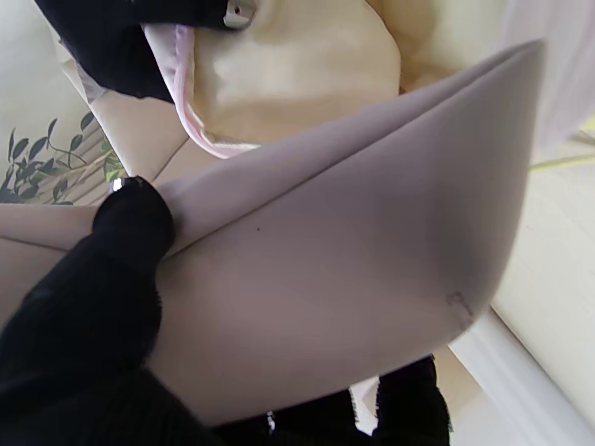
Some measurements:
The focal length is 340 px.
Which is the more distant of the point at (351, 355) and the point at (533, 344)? the point at (533, 344)
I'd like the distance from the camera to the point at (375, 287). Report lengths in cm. 10.7 centimeters
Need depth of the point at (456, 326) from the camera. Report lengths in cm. 11.1 centimeters
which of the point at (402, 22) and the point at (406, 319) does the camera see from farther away the point at (402, 22)
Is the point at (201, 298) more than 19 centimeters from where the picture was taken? no
